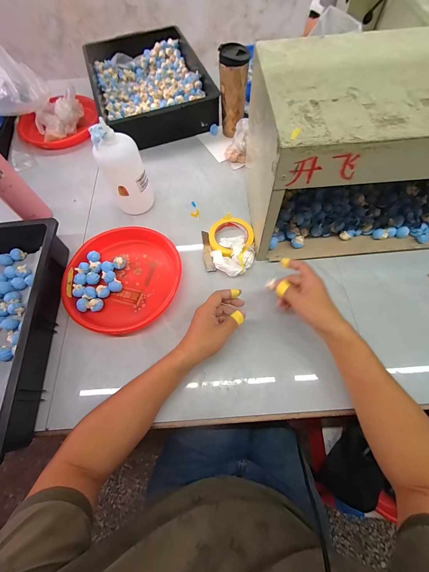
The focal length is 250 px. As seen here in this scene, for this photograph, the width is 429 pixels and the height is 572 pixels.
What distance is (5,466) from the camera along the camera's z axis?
102.4 centimetres

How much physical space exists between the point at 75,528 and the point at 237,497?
0.255 meters

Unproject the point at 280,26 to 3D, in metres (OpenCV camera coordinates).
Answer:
(0.411, -1.624, 1.539)

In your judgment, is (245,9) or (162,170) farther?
(245,9)

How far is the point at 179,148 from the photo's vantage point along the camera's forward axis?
0.740m

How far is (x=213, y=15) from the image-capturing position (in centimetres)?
152.2

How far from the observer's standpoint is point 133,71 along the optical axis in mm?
897

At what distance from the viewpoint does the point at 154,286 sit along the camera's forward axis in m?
0.547

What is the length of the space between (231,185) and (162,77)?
0.486m

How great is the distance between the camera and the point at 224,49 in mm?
594

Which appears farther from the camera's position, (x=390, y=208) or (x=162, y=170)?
(x=162, y=170)

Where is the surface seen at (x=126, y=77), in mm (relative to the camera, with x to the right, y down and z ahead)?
(-323, -764, 899)

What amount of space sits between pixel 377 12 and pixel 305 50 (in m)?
0.345

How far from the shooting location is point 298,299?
1.405ft

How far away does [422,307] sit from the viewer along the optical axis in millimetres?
503

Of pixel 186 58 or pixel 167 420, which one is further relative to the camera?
pixel 186 58

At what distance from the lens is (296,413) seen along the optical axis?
1.436ft

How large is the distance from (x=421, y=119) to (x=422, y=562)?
0.506 m

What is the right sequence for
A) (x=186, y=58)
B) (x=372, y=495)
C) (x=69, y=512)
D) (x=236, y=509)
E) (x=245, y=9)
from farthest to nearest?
(x=245, y=9) → (x=186, y=58) → (x=372, y=495) → (x=236, y=509) → (x=69, y=512)

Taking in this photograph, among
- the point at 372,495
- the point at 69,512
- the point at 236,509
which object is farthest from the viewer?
the point at 372,495

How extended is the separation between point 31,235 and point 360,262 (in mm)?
753

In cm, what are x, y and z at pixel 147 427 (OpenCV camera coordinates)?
(-11.1, 23.5, 40.8)

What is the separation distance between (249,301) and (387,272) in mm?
312
